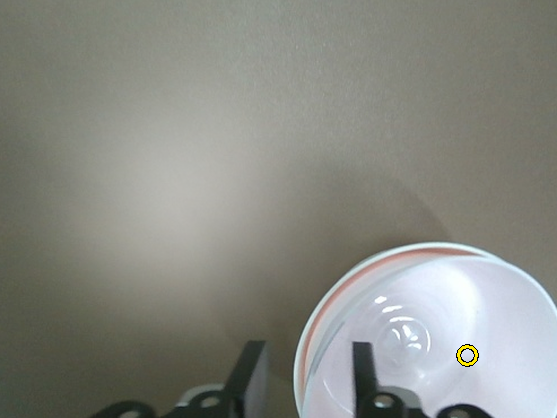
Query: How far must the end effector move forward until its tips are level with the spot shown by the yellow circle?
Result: 6.1 cm
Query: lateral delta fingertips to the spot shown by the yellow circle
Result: 7.8 cm to the right
